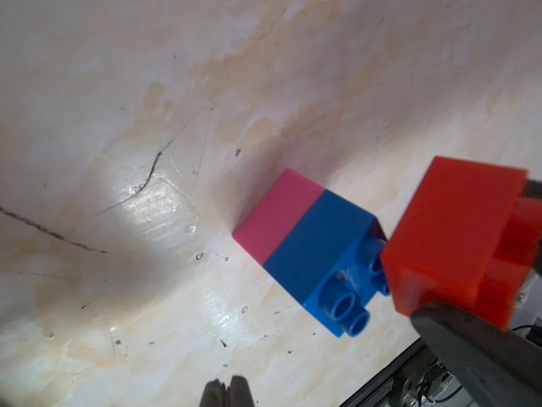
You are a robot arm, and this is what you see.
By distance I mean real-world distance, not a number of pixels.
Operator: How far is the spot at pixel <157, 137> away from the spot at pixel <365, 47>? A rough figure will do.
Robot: I'd say 8 cm.
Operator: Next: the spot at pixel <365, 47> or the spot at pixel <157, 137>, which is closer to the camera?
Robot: The spot at pixel <157, 137> sits closer.
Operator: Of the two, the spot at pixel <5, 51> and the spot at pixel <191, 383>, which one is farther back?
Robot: The spot at pixel <191, 383>, it's more distant.
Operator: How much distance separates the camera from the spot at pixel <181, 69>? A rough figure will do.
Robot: It's roughly 8 cm from the lens.
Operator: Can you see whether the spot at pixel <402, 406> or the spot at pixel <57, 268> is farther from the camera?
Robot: That's the spot at pixel <402, 406>.
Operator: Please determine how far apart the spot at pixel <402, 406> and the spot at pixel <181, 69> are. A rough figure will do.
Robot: Looks like 34 cm.
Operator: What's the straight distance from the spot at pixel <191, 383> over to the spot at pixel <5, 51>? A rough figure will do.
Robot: 13 cm
